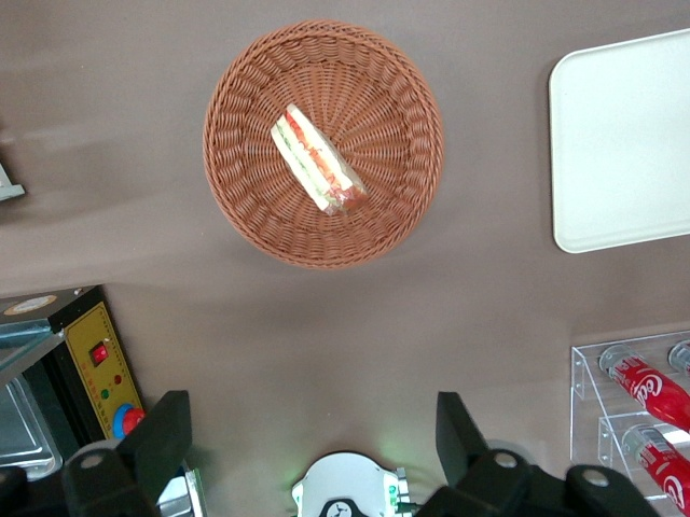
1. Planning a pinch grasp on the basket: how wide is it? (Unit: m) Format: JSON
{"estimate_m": 0.29}
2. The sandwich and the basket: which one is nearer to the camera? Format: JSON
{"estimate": "sandwich"}
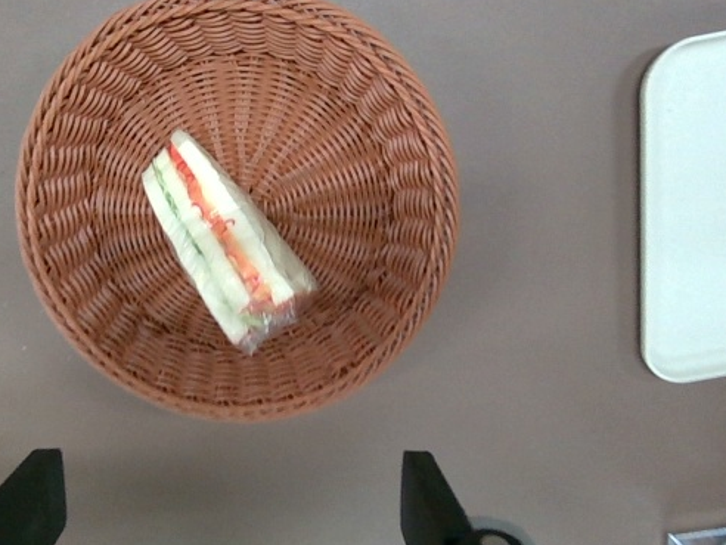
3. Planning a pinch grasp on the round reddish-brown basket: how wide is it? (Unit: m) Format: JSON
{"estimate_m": 0.29}
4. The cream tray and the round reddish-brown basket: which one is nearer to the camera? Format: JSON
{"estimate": "round reddish-brown basket"}
